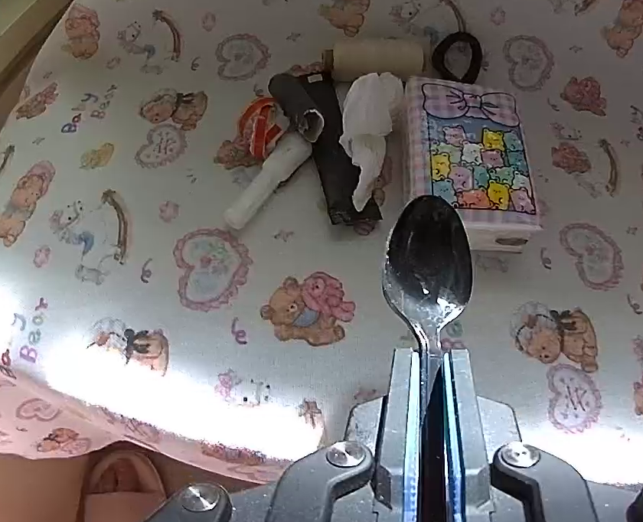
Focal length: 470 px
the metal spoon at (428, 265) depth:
12.8 centimetres
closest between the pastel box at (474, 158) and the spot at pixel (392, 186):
the pastel box at (474, 158)
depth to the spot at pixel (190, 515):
6.9 centimetres
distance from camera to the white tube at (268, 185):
19.8 centimetres
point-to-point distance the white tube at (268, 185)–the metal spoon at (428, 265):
9.3 centimetres
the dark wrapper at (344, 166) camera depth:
20.1 centimetres
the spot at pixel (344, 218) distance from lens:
19.3 centimetres
